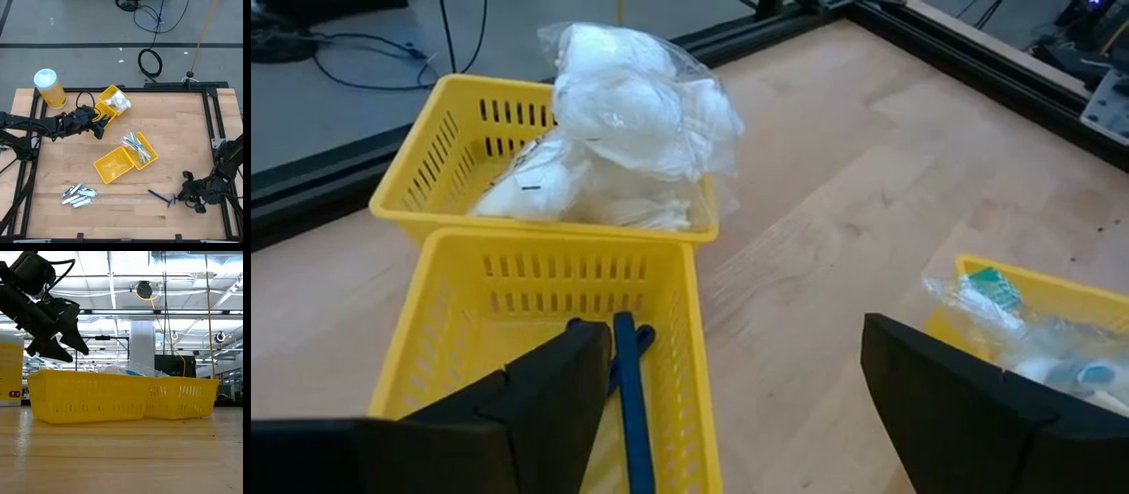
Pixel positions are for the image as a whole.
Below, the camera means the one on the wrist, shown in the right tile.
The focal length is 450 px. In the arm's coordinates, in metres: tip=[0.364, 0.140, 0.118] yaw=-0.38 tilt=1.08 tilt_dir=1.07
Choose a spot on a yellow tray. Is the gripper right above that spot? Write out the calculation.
Yellow tray: at (471, 296)
Where the gripper would land: (668, 451)
Offset right in the image ≈ -0.096 m
Offset up in the image ≈ 0.063 m
Image right, in the arm's axes = (cos(yaw), sin(yaw)) = (cos(-0.38), sin(-0.38)) = (0.929, -0.371)
Image up, in the arm's axes = (-sin(yaw), cos(yaw)) = (0.371, 0.929)
Move = offset right · image right + offset up · image up = -0.096 · (0.929, -0.371) + 0.063 · (0.371, 0.929) = (-0.066, 0.094) m
Target = tip + move = (0.364, 0.140) + (-0.066, 0.094) = (0.298, 0.234) m
Length of the move = √((-0.066)² + 0.094²) = 0.115 m
Lined up (within 0.02 m)? 0.115 ≥ 0.02, so no
